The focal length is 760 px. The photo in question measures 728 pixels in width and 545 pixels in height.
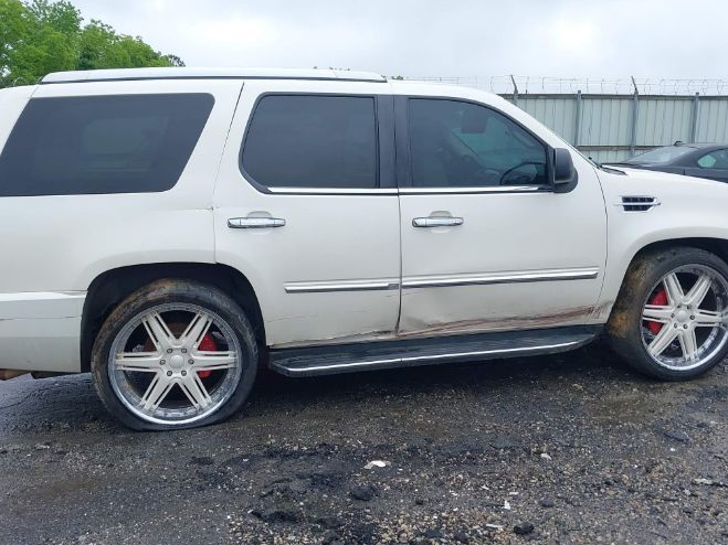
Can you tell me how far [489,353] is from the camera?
14.5ft

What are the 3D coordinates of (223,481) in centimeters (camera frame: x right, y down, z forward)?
(-65, 98, 353)

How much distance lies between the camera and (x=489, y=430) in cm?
412

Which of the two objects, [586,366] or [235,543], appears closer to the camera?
[235,543]

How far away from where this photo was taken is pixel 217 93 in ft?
13.7

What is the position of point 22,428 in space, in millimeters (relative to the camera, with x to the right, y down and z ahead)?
(-1936, 886, 4294)

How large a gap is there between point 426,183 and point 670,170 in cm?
951

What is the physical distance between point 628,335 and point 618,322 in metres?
0.11

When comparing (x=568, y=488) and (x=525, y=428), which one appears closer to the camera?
(x=568, y=488)

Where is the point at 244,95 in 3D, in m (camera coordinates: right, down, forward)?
(-0.66, -0.98, 4.21)

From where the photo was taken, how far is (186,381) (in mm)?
4190

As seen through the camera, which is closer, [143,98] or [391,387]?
[143,98]

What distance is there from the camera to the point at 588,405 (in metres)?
4.51

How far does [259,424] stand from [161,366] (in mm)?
628

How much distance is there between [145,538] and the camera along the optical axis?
3033mm

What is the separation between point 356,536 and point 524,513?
2.38 feet

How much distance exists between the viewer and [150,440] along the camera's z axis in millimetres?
4048

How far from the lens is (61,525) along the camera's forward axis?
315 cm

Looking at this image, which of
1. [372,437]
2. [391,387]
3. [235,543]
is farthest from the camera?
[391,387]

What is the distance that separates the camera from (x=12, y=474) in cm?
367

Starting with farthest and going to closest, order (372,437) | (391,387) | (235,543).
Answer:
(391,387), (372,437), (235,543)

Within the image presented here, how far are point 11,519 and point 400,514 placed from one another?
1651mm

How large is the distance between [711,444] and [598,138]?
15.6 m
